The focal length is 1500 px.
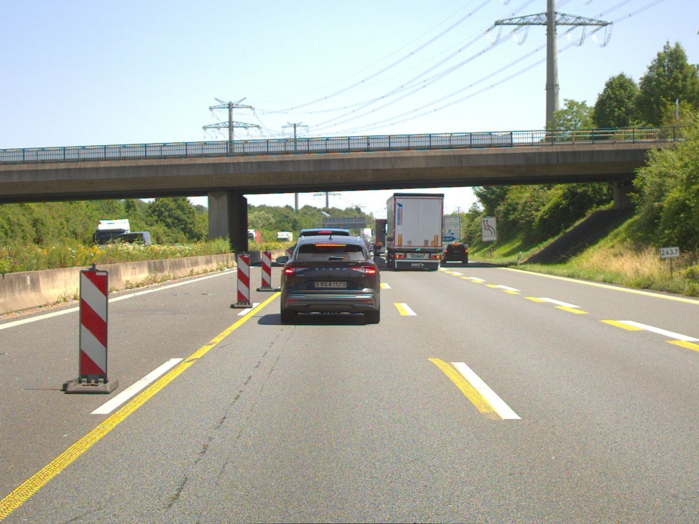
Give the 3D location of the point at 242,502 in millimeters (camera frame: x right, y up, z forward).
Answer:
(-611, -1367, 8549)

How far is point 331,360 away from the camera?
18.6 meters

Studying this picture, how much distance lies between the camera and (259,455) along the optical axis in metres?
10.5

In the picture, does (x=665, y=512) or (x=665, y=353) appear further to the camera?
(x=665, y=353)

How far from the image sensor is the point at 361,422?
12.4 meters

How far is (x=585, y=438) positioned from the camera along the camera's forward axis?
37.4 feet

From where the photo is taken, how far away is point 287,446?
10.9 m

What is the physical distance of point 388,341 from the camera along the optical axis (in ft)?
73.5

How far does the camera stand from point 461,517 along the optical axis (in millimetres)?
8284

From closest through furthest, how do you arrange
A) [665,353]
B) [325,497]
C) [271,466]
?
[325,497]
[271,466]
[665,353]

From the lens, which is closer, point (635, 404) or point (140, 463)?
point (140, 463)

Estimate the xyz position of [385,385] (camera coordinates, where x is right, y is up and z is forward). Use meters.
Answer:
(0.38, -1.29, 15.69)

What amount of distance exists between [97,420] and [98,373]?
234cm

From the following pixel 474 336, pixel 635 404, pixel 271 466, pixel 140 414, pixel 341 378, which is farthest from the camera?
pixel 474 336

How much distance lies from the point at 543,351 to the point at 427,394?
21.0ft

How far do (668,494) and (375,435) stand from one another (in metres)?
3.19

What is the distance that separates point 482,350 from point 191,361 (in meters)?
4.49

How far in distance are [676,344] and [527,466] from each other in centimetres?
1298

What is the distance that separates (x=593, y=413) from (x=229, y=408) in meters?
3.26

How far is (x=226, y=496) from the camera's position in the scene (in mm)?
8811

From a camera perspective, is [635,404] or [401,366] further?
[401,366]

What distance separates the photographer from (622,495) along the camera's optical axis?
353 inches

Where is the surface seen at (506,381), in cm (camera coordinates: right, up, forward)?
(171, -129, 1623)
